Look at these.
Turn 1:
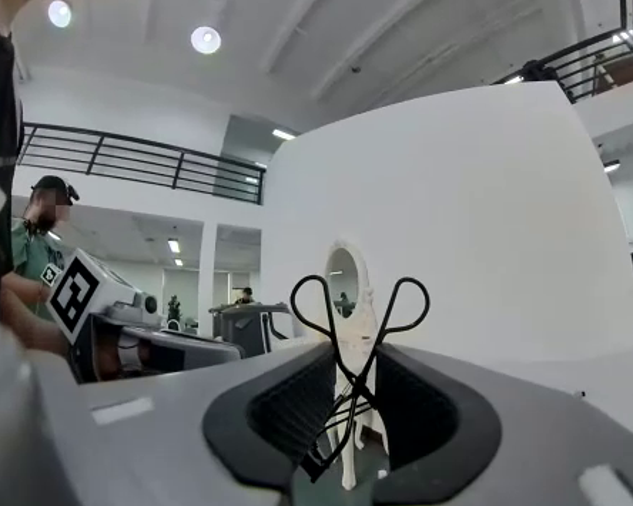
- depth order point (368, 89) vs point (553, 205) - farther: point (368, 89)
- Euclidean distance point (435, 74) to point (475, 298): 554cm
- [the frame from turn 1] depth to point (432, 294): 102cm
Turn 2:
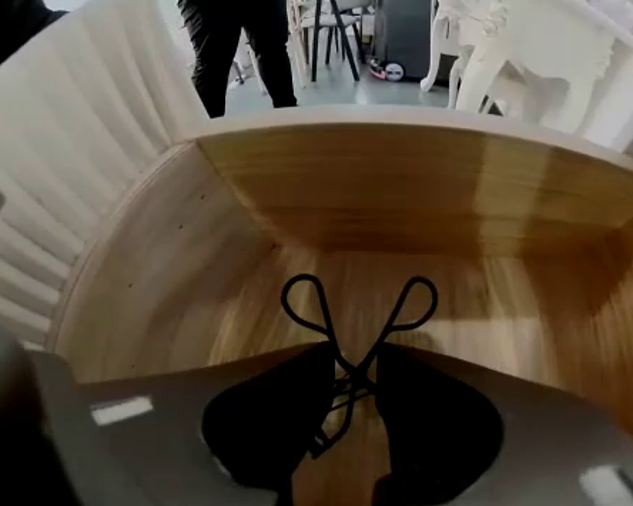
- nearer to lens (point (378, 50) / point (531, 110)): point (531, 110)
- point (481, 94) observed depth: 39cm
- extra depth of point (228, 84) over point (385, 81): 58cm
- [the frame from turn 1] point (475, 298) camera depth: 82cm
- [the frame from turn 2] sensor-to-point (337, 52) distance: 168cm
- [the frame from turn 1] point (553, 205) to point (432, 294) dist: 72cm
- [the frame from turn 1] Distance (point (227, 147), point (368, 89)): 361cm
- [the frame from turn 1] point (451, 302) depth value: 93cm
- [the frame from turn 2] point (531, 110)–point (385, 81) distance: 109cm
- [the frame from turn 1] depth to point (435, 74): 360cm
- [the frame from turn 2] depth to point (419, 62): 105cm
